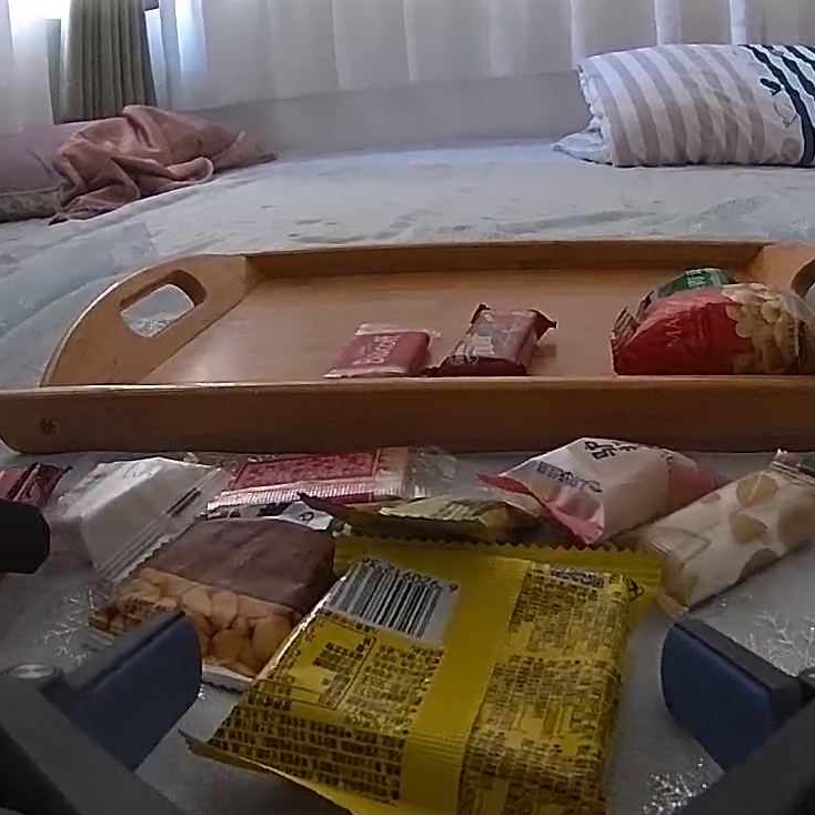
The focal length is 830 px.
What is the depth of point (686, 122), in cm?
117.3
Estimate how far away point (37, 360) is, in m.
0.41
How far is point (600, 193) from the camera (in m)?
0.91
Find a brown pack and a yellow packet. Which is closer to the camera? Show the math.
Brown pack: at (233, 572), depth ~ 18.4 cm
Yellow packet: at (444, 683), depth ~ 14.4 cm
Comparison: 14.4 < 18.4
Answer: yellow packet
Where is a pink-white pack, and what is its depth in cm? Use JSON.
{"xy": [600, 482], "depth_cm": 20.4}
